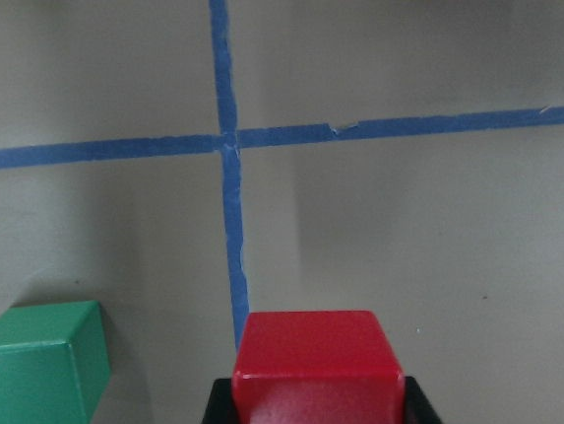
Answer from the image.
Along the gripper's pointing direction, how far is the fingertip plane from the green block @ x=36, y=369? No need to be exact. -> around 2 inches
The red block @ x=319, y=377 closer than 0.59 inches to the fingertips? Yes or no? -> no
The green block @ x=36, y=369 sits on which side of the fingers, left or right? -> left
